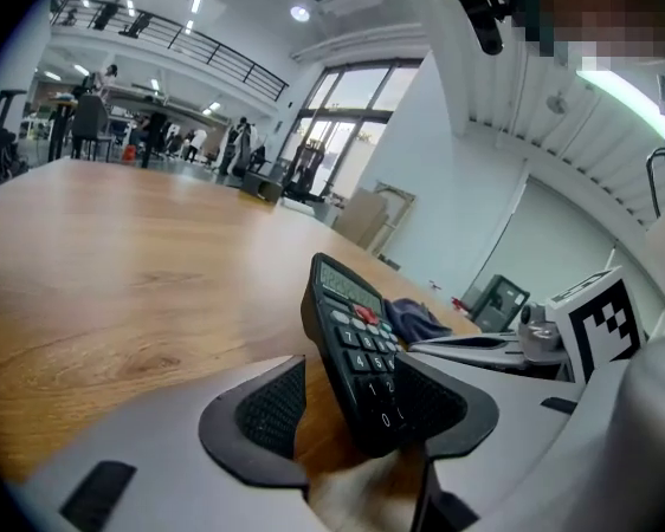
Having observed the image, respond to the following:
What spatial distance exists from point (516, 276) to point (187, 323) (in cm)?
304.9

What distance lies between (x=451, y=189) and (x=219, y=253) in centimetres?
278.4

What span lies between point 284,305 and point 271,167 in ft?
18.377

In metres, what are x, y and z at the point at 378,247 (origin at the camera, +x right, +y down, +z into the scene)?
(0.660, -0.269, 2.540)

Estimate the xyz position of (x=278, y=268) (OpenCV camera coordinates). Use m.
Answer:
(-0.079, 0.004, 0.259)

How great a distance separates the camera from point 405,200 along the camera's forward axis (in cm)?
242.8

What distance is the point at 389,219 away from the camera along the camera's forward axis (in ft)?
8.225

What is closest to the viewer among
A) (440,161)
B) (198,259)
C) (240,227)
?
(198,259)

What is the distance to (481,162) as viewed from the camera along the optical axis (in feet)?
5.857

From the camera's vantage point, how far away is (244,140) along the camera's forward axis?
2.290 meters

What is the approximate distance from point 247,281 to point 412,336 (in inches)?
8.45

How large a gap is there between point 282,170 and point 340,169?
5.703 ft

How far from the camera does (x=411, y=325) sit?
8.65 inches

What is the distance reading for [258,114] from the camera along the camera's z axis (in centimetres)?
459.6

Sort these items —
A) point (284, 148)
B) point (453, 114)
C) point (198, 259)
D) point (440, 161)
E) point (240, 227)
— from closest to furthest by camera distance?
point (198, 259), point (240, 227), point (453, 114), point (440, 161), point (284, 148)

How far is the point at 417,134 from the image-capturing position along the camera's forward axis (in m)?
2.289

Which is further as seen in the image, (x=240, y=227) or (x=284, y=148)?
(x=284, y=148)

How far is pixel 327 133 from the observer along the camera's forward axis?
380.4cm

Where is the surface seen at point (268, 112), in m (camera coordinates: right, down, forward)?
(-2.063, -4.671, 4.404)

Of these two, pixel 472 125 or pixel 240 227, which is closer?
pixel 240 227

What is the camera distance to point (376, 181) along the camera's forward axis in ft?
9.002

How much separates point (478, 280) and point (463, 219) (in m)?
0.882
